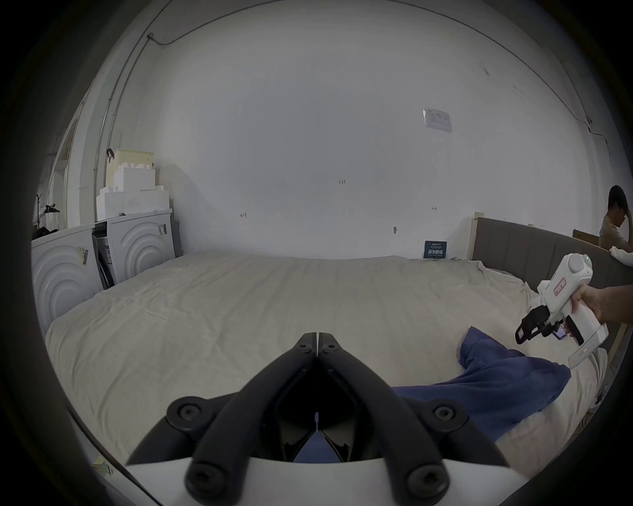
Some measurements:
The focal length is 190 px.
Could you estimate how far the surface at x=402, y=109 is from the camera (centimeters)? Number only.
88.8
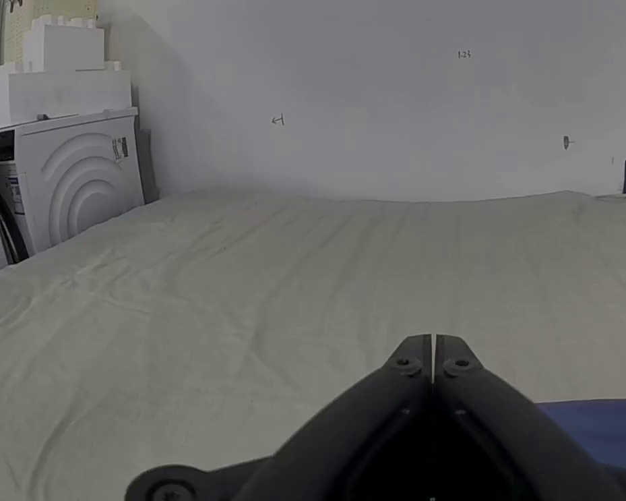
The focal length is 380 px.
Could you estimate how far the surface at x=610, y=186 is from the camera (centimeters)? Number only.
96.9
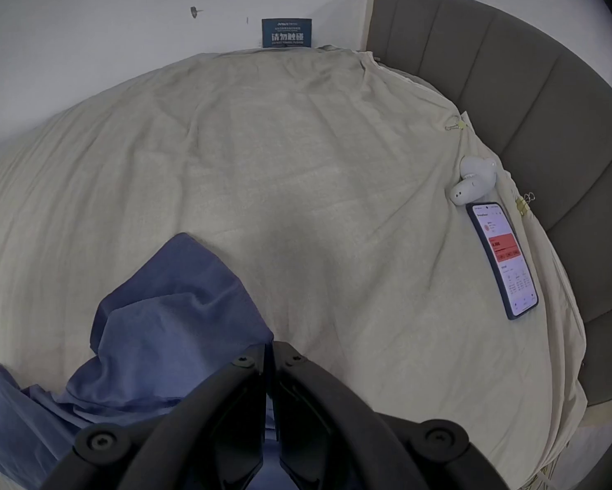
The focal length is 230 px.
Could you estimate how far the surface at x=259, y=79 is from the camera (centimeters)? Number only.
42.4
